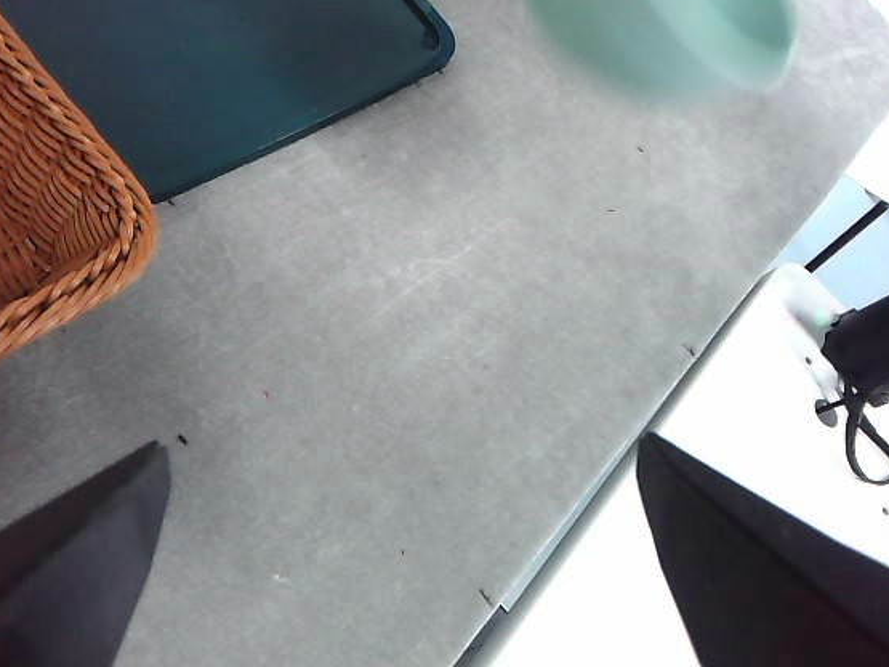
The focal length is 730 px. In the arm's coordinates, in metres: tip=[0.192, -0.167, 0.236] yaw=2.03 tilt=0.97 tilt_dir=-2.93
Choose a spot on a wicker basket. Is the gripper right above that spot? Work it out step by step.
Wicker basket: at (26, 218)
Going straight down, the gripper lands at: (228, 629)
Gap right in the image ≈ -0.113 m
Gap up in the image ≈ 0.156 m
Image right, in the arm's axes = (cos(yaw), sin(yaw)) = (cos(2.03), sin(2.03)) = (-0.443, 0.896)
Image up, in the arm's axes = (-sin(yaw), cos(yaw)) = (-0.896, -0.443)
Move = gap right × image right + gap up × image up = -0.113 × (-0.443, 0.896) + 0.156 × (-0.896, -0.443) = (-0.090, -0.170) m
Goal = tip + move = (0.192, -0.167) + (-0.090, -0.170) = (0.102, -0.337) m
Distance to move = √((-0.090)² + (-0.170)²) = 0.192 m
Lined up (within 0.02 m)? 0.192 ≥ 0.02, so no
